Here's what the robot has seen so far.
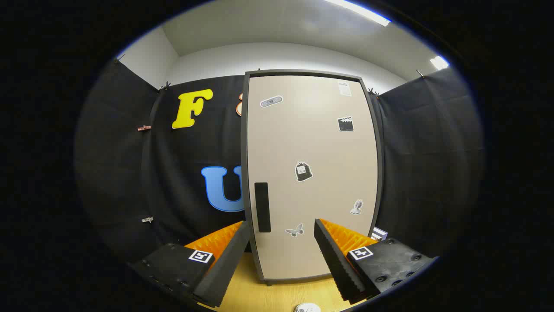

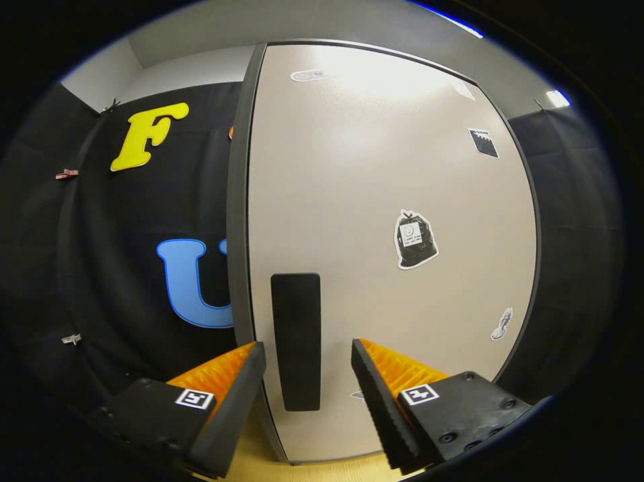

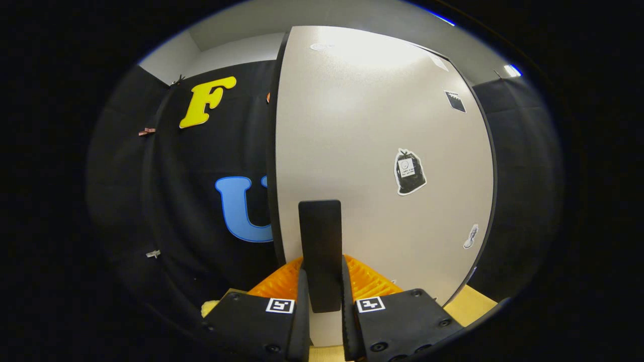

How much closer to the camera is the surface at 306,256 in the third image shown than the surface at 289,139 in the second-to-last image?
3.8 cm.

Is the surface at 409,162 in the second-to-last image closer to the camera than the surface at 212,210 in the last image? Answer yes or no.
Yes.

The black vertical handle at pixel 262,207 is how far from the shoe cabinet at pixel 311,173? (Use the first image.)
About 14.2 cm.

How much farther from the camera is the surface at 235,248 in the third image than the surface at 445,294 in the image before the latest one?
36.3 cm.

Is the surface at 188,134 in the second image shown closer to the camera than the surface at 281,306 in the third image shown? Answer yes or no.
No.

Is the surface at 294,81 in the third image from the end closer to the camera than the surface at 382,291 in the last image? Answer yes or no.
No.

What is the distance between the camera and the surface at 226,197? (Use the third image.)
About 51.8 cm.

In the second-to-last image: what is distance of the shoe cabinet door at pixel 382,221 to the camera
About 16.2 cm.

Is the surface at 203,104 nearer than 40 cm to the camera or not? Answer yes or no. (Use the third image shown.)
No.

